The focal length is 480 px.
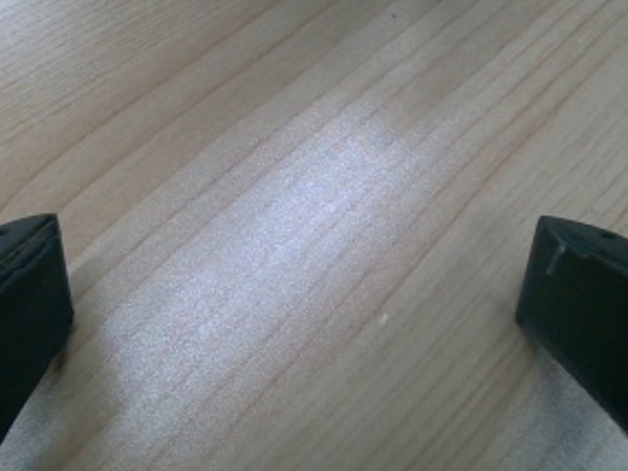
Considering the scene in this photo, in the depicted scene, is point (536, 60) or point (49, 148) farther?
point (536, 60)

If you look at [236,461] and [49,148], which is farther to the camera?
[49,148]

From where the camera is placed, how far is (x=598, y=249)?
76mm

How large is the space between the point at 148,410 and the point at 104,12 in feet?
0.347

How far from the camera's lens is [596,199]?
0.389 ft

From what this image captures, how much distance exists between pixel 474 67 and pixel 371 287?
69 millimetres

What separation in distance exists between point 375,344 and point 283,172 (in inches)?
1.73

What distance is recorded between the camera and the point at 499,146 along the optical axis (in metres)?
0.122

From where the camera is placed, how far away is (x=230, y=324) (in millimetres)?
96

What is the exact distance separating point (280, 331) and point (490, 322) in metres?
0.044

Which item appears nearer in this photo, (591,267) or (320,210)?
(591,267)

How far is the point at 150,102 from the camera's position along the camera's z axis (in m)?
0.116

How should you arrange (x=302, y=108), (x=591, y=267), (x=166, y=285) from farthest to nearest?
(x=302, y=108) → (x=166, y=285) → (x=591, y=267)

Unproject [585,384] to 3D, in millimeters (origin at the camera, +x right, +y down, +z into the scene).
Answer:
(43, 24, 80)

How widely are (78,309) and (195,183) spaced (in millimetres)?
37

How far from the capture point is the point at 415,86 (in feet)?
0.415

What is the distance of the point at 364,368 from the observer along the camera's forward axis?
0.096 metres

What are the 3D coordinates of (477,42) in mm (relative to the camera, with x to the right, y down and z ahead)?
(44, -52, 135)

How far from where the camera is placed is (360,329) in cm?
9.9

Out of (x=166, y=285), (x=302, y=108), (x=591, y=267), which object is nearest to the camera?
(x=591, y=267)

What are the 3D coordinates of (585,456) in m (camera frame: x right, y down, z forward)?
(0.051, 0.042, 0.094)

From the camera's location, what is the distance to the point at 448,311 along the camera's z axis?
0.338ft

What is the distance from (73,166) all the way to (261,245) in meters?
0.048
